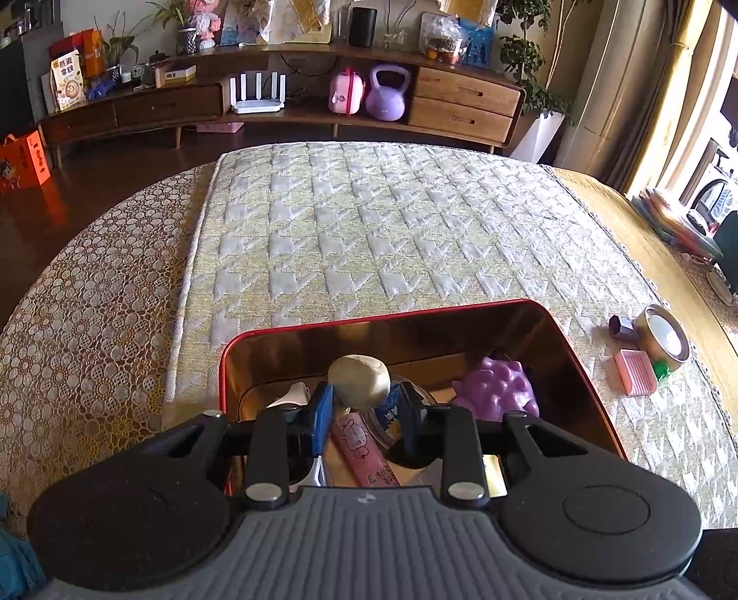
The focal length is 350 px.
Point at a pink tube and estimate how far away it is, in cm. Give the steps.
Location: (362, 450)
Edge pixels: (347, 464), (378, 446)
Span in pixels = sqrt((378 - 347)**2 + (464 - 446)**2) = 36 px
Actual span ~ 1.8 cm
Depth = focal length * actual span / span in pixels = 350 * 1.8 / 36 = 17.5 cm
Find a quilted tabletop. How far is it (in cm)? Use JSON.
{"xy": [369, 240], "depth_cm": 30.6}
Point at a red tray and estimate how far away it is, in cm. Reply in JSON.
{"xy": [461, 309], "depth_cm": 17.9}
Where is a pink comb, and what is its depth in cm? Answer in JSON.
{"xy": [634, 372], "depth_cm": 23.7}
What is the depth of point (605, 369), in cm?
24.3
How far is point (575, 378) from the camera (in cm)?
16.6
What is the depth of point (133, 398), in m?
0.184
